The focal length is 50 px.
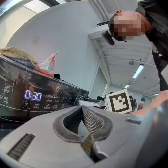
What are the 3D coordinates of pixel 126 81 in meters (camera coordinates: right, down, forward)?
(3.594, -0.192, 3.479)

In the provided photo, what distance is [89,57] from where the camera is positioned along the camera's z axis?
149.9 centimetres

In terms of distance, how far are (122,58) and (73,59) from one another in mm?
2252

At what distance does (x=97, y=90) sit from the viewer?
10.567 feet

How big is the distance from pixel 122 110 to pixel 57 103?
19.2cm

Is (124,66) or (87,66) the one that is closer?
(87,66)

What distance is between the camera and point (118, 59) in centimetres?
196.5

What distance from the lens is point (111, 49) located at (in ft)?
5.338

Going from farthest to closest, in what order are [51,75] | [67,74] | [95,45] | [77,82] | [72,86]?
[95,45] > [77,82] > [67,74] > [51,75] > [72,86]

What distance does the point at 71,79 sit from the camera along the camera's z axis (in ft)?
3.702

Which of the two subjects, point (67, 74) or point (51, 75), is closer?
point (51, 75)

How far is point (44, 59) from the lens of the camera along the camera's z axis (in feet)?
1.952

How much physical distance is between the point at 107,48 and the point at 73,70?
70.18 inches

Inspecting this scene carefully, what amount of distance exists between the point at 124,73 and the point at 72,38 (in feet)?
11.260

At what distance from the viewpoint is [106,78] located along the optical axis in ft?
13.208

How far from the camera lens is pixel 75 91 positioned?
0.204 m

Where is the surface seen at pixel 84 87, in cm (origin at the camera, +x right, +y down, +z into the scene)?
(1.7, 12.9, 167.6)
